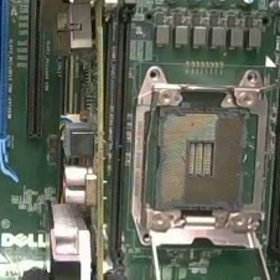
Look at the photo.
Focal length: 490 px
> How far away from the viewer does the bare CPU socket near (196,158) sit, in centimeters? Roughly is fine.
29 cm
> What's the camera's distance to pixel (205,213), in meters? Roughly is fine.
0.29 m
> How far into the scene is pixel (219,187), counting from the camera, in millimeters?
295 mm
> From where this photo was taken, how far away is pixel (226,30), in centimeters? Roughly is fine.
29 cm
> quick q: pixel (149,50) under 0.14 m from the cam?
No
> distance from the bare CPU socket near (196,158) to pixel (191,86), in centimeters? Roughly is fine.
4 cm
